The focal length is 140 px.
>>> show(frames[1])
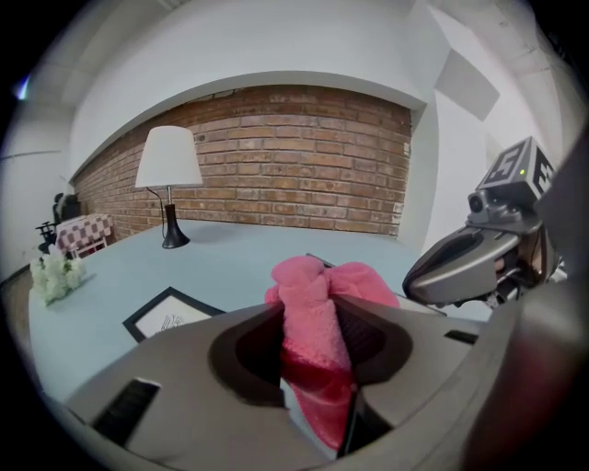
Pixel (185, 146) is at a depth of 28.9 centimeters.
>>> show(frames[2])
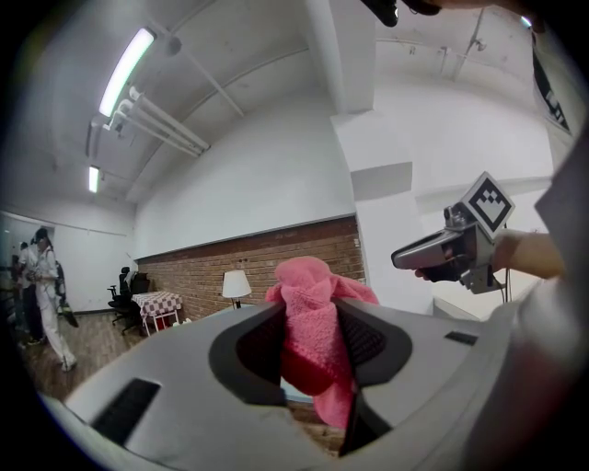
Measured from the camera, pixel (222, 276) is 137.8 centimeters away.
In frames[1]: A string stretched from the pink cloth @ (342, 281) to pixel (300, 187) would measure 55.2 centimeters.
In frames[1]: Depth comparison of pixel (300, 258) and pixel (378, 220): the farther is pixel (378, 220).
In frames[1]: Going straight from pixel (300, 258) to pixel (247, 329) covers 6.4 centimeters.
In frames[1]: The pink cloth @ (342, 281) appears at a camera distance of 11.0 centimeters.
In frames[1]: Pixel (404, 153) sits 53.0 centimeters from the camera.
